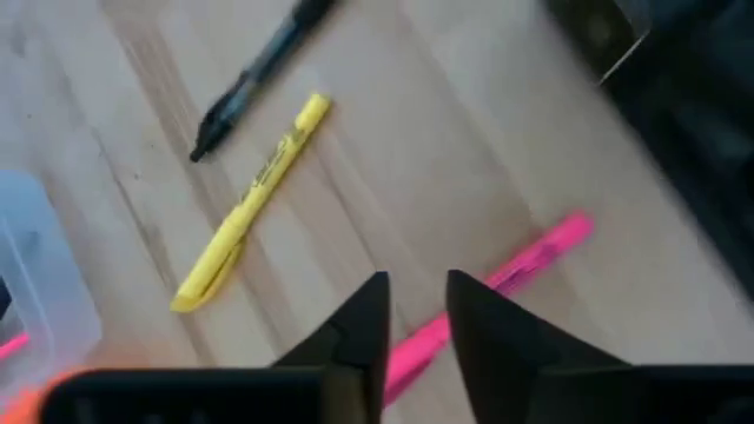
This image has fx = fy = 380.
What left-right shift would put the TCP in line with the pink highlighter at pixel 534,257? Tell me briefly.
2.0 in to the right to line up with the pink highlighter at pixel 534,257.
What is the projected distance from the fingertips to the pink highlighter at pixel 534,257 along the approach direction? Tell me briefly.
Still 1.6 in.
